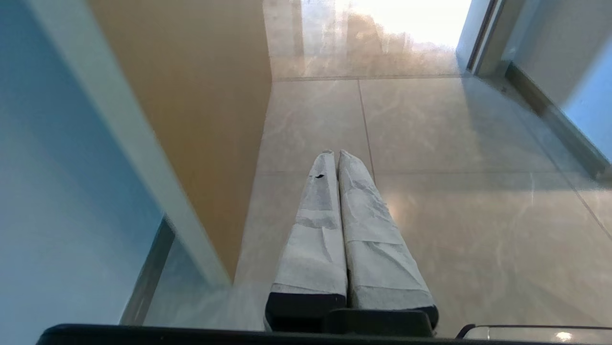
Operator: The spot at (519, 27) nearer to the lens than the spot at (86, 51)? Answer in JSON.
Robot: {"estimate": false}
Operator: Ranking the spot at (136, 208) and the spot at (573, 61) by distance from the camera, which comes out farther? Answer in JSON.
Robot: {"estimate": "spot at (573, 61)"}
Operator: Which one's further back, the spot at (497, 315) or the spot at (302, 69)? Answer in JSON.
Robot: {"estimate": "spot at (302, 69)"}
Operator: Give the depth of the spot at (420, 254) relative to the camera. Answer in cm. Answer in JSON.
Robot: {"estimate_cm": 82.9}
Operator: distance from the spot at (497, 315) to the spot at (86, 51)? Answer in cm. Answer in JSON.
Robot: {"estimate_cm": 90.5}
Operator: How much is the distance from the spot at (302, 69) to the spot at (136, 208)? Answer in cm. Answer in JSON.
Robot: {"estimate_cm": 109.0}
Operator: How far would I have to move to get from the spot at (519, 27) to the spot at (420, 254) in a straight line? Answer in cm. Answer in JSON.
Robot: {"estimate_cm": 111.7}
